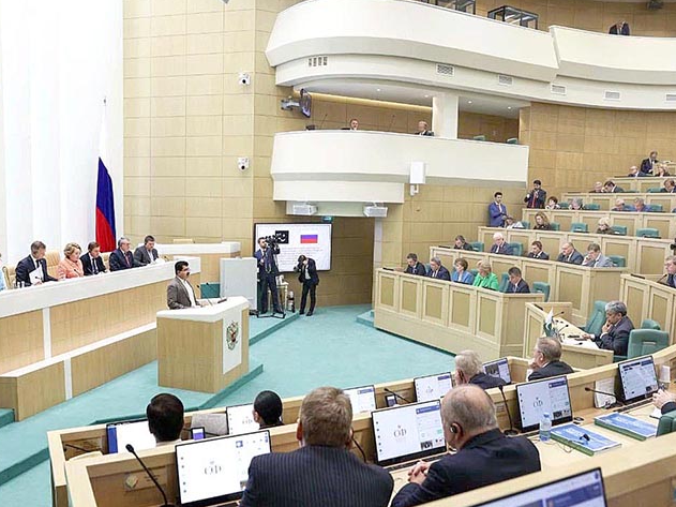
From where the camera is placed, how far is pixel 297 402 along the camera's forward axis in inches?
143

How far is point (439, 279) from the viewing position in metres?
9.72

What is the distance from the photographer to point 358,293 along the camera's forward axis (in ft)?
45.0

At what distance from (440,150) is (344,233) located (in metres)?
2.87

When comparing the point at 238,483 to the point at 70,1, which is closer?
the point at 238,483

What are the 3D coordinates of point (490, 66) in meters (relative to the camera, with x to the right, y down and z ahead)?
(3.15, -3.87, 12.46)

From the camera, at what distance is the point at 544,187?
48.7ft

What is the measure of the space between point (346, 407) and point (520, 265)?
8252 mm

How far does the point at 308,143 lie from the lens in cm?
1142

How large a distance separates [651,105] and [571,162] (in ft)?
7.65

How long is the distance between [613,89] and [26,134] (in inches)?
515

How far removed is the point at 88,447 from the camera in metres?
3.03

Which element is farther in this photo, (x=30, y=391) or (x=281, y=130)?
(x=281, y=130)

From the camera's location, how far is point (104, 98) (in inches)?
450

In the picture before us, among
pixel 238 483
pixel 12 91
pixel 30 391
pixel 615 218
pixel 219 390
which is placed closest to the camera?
pixel 238 483

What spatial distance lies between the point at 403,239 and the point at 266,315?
10.7 ft

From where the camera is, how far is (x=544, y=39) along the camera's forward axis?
13.3 metres

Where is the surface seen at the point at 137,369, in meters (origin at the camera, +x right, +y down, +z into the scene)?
(-2.45, 1.42, 7.10)

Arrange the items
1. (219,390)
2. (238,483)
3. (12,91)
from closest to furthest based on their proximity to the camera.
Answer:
(238,483)
(219,390)
(12,91)

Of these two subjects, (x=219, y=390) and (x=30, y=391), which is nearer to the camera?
(x=30, y=391)

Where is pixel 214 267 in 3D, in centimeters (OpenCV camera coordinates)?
(-237, 27, 1121)

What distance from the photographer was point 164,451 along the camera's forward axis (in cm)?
258

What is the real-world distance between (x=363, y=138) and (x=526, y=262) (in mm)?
3803
